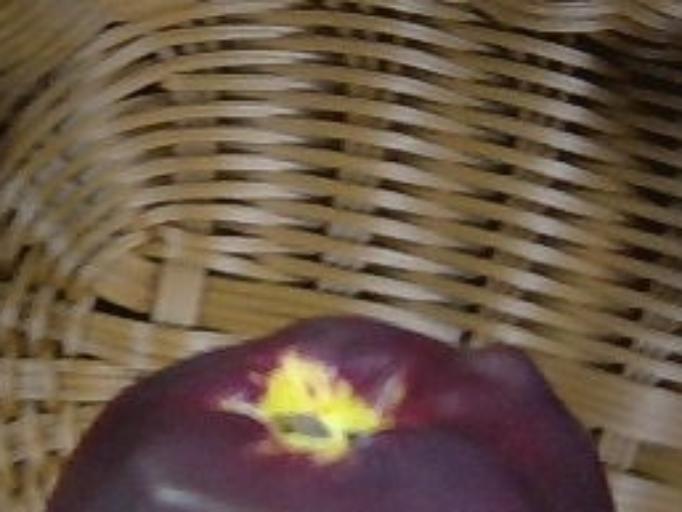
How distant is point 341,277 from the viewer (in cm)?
24.0

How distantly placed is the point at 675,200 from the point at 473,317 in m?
0.047

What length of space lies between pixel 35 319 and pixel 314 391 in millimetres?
91

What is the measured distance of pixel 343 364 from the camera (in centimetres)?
16.2

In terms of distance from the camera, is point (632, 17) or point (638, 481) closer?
point (632, 17)

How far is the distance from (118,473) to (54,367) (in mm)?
98

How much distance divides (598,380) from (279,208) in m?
0.073

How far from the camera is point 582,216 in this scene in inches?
9.80

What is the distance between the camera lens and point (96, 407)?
9.26 inches

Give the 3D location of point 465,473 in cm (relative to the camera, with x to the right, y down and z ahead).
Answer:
(1.4, 2.4, 14.1)

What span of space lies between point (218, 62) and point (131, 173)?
0.087 feet

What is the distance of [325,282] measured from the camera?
0.241 metres

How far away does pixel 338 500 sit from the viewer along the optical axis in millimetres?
139

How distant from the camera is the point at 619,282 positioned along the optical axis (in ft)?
0.834

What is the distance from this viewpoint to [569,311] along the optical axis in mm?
250

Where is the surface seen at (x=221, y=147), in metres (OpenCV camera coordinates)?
(-0.023, -0.021, 0.232)

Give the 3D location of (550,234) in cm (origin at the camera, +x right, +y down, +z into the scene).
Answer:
(4.1, -0.4, 24.7)

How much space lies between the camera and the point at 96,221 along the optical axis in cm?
23.0

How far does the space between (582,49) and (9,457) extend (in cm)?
13.6
